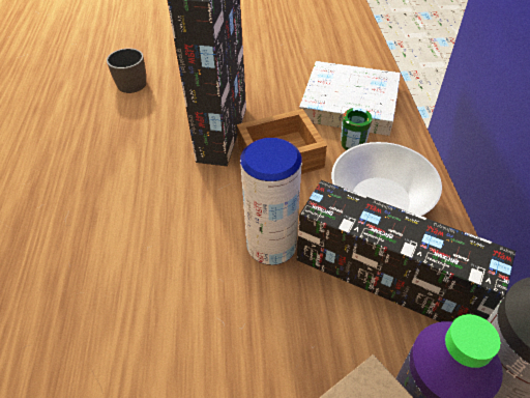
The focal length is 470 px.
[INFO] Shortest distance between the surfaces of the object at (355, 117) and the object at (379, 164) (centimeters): 2.5 cm
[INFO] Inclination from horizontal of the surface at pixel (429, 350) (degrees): 57°
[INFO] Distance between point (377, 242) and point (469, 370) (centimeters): 13.6 cm
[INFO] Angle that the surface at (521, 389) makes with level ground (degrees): 90°
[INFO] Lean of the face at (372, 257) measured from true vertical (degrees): 0°
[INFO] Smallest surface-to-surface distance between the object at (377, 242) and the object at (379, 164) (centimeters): 0.8 cm
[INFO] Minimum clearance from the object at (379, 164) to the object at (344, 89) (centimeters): 6.2 cm
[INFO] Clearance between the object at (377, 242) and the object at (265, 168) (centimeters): 0.5 cm
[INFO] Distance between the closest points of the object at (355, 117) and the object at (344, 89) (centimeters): 1.0 cm
